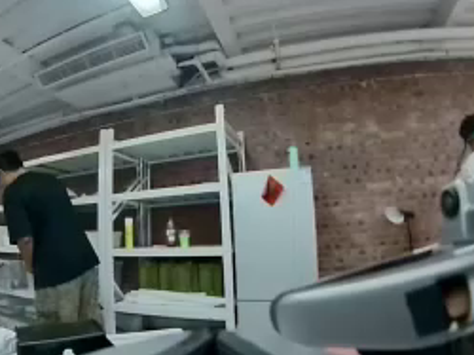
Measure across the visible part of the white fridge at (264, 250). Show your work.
Real size: about 51.8 cm
Opposite edges: (234, 252), (315, 248)
Apparent size = sqrt((315 - 234)^2 + (252 - 248)^2) = 81 px
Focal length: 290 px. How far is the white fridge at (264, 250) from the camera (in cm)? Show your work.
Depth = focal length * real size / apparent size = 290 * 51.8 / 81 = 185.5 cm
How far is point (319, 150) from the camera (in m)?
2.337
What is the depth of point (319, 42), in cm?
203.5
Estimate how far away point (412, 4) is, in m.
1.888
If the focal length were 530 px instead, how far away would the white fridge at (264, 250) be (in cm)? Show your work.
Depth = focal length * real size / apparent size = 530 * 51.8 / 81 = 338.9 cm
